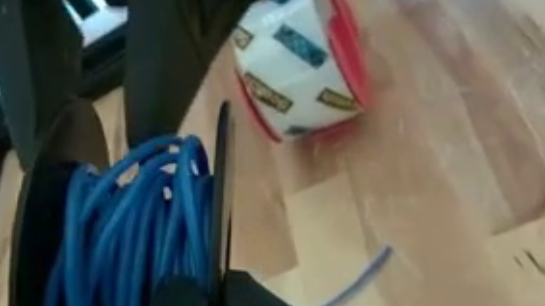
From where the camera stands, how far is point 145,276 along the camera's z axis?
116 millimetres

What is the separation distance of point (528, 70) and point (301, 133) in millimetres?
123

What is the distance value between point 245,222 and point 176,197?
0.896ft

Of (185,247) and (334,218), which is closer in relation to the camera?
(185,247)

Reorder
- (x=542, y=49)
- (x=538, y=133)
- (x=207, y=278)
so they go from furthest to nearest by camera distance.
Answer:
(x=542, y=49), (x=538, y=133), (x=207, y=278)

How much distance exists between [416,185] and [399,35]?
0.420 ft

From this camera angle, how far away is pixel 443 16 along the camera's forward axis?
433 mm

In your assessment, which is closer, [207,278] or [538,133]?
[207,278]

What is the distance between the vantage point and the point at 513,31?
0.396 m

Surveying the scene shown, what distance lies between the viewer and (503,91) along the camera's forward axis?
370 mm

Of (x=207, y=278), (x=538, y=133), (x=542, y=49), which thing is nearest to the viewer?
(x=207, y=278)

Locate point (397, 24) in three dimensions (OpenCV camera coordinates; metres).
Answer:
(0.079, -0.085, 0.449)

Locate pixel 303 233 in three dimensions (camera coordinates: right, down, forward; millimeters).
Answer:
(16, 47, 364)

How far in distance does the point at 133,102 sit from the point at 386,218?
23.9 cm

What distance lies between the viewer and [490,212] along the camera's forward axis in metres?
0.324

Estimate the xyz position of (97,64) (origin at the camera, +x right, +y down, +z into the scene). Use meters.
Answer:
(-0.171, -0.086, 0.594)

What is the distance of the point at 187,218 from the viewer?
0.378 feet

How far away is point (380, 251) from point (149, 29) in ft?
0.753

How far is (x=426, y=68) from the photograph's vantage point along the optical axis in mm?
410

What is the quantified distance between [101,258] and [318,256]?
9.51 inches

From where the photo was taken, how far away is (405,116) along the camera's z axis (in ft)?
1.280

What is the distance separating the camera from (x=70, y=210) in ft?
0.401
